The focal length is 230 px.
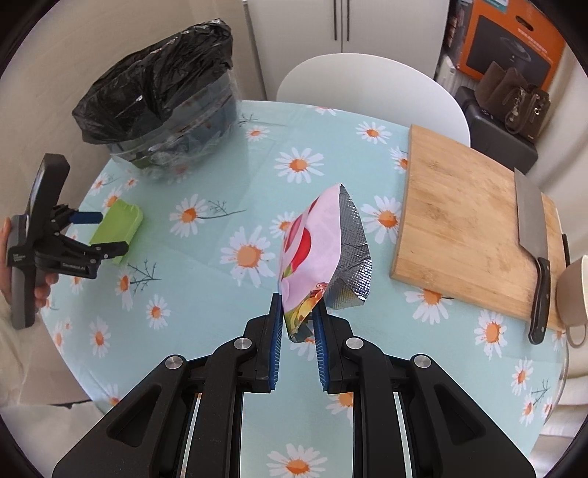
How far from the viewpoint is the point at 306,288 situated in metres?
0.098

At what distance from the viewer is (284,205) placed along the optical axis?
26.0 centimetres

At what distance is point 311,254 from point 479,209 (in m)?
0.260

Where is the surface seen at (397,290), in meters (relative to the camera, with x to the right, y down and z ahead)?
(0.105, 0.047, 0.209)

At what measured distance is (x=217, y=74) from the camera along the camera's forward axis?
186 mm

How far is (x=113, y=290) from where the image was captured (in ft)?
0.783

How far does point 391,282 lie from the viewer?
0.213 meters

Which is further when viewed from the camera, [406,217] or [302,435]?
[406,217]

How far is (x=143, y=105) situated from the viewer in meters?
0.161

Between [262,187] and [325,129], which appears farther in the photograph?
[325,129]

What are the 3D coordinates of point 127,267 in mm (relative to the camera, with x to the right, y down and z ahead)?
(-228, 32, 250)

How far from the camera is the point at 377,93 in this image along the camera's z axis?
0.331 m

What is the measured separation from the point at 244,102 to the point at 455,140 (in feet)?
1.263

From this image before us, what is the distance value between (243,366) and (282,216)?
200mm

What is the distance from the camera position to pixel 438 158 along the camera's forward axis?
0.250 metres

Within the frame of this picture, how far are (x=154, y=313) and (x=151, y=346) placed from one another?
0.041 meters

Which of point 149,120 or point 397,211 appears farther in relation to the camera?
point 397,211

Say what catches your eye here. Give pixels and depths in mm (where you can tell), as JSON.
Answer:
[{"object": "pink foil snack bag", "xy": [323, 250], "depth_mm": 100}, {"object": "beige mug", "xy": [575, 290]}, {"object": "cleaver", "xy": [533, 239]}, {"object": "wooden cutting board", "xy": [470, 220], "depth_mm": 210}, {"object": "white chair", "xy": [371, 88], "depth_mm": 332}]
